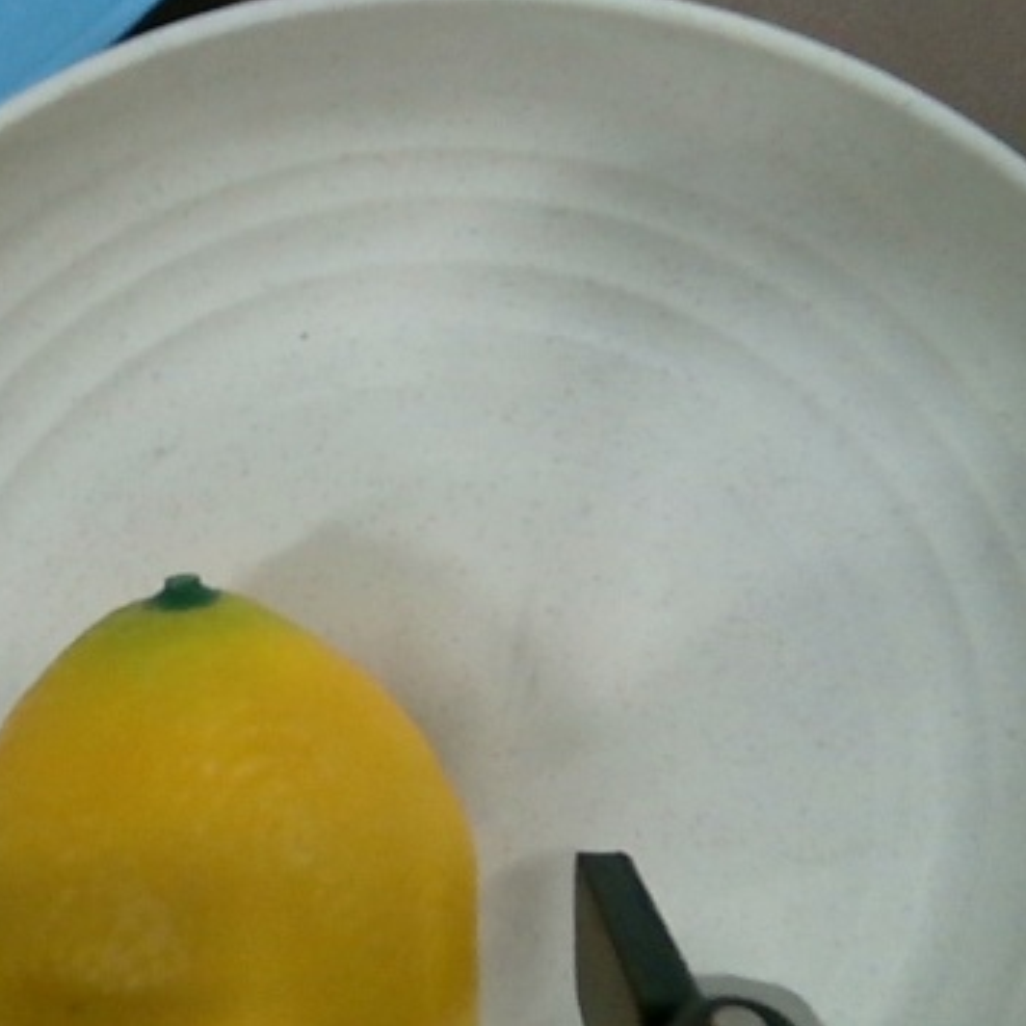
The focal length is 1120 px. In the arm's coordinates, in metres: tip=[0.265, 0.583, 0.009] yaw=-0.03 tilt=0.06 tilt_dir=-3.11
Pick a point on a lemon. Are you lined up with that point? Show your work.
Lemon: at (212, 920)
Spot straight below the gripper: (283, 885)
Gap right in the image: about -0.001 m
Gap up in the image: about 0.023 m (as if seen from straight overhead; perspective puts the point's pixel below the landing spot)
Image right, in the arm's axes = (cos(yaw), sin(yaw)) = (cos(-0.03), sin(-0.03)) = (1.000, -0.030)
Image up, in the arm's axes = (-sin(yaw), cos(yaw)) = (0.030, 1.000)
Move = gap right * image right + gap up * image up = -0.001 * (1.000, -0.030) + 0.023 * (0.030, 1.000) = (0.000, 0.023) m
Target = tip + move = (0.265, 0.583) + (0.000, 0.023) = (0.265, 0.606) m
Distance to move = sqrt(0.000^2 + 0.023^2) = 0.023 m
Lined up (within 0.02 m)? 0.023 >= 0.02, so no
